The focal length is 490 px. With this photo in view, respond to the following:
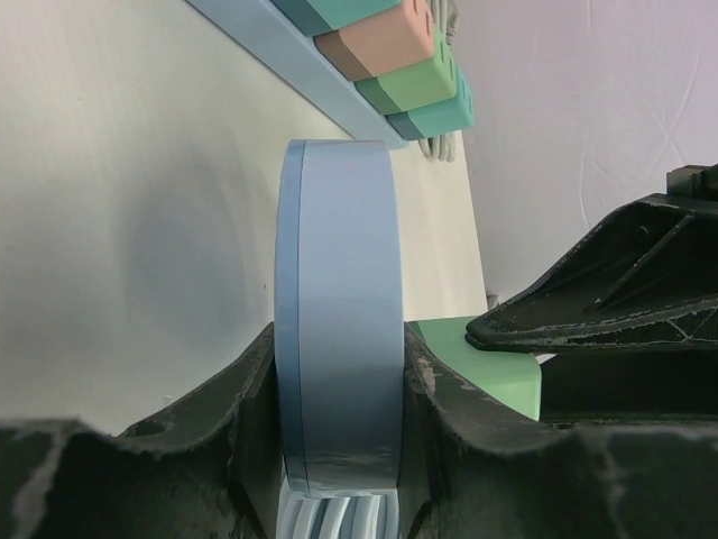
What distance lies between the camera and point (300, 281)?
104mm

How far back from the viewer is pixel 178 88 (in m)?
0.177

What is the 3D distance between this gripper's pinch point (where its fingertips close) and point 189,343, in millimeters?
58

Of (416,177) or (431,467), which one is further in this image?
(416,177)

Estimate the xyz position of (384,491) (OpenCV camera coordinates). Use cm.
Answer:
(0.6, 5.6, 12.1)

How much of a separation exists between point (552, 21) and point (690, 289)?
0.588m

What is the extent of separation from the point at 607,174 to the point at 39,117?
2.185ft

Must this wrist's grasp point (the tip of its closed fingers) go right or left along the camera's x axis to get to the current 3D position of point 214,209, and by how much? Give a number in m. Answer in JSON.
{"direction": "left", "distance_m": 0.050}

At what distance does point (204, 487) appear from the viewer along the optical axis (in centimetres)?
5.9

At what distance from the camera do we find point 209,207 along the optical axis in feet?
0.608

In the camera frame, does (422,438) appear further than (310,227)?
No

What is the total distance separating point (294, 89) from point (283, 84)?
1.0 cm

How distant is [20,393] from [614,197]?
0.689 m

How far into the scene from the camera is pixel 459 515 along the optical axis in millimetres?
62

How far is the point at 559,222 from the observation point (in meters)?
0.682

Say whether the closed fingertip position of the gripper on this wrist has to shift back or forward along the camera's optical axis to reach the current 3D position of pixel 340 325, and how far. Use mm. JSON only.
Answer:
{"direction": "back", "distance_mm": 46}

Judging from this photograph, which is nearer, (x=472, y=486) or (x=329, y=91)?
(x=472, y=486)

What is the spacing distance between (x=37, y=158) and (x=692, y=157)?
2.290 ft

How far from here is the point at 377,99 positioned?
10.38 inches

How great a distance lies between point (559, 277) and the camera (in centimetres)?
17.1

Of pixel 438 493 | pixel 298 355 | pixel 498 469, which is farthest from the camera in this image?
pixel 298 355

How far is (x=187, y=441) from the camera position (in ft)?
0.203

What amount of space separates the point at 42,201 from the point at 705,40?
0.703 metres

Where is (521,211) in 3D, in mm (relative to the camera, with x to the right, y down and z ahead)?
(230, -82, 696)

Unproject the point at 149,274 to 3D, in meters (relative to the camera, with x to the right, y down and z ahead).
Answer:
(-0.069, 0.002, 0.157)

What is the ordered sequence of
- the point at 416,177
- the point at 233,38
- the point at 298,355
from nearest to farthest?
the point at 298,355, the point at 233,38, the point at 416,177

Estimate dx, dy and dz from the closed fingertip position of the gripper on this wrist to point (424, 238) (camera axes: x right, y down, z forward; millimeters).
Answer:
(64, -47, 286)
